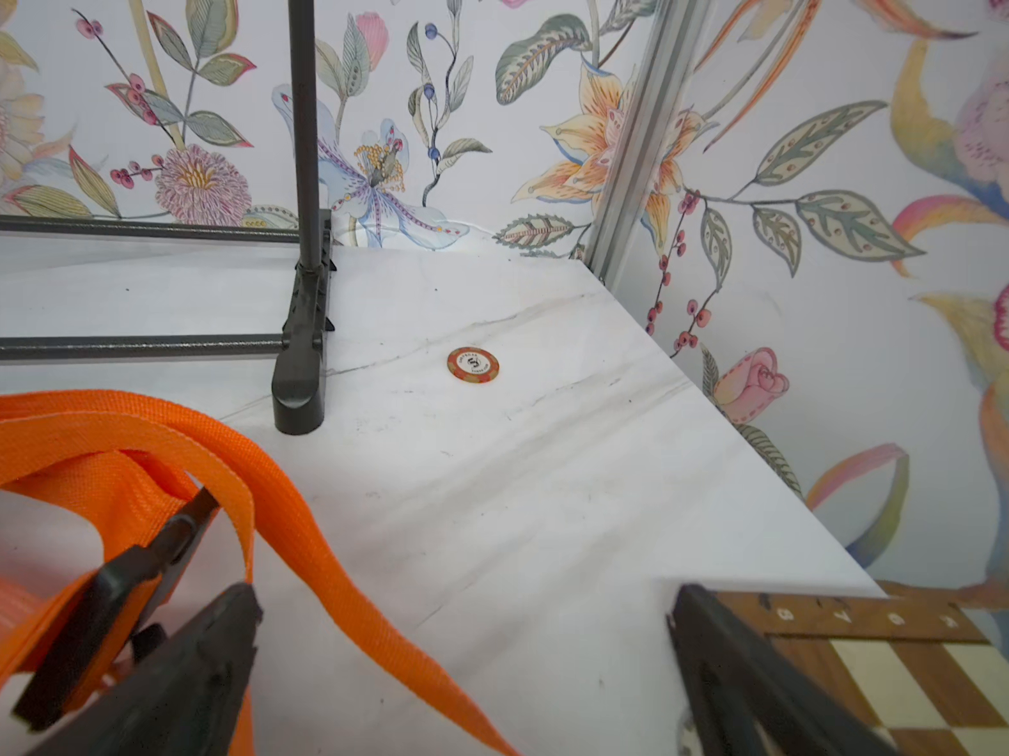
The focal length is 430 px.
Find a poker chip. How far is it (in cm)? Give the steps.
Location: (473, 365)
Edge pixels: (447, 364), (499, 364)
Span in pixels = 499 - 447 = 52 px
True span ≈ 4.0 cm
Distance = focal length * true span / span in pixels = 430 * 4.0 / 52 = 33.1 cm
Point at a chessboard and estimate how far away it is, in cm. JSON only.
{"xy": [925, 677], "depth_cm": 15.4}
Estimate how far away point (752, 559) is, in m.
0.224
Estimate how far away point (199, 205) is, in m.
0.460
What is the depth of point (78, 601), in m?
0.111
